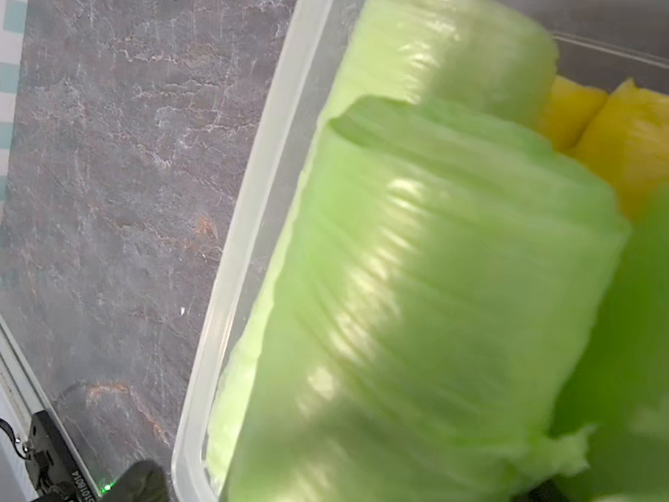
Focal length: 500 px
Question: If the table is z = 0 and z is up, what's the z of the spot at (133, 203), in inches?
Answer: 0.0

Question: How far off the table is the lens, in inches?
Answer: 7.4

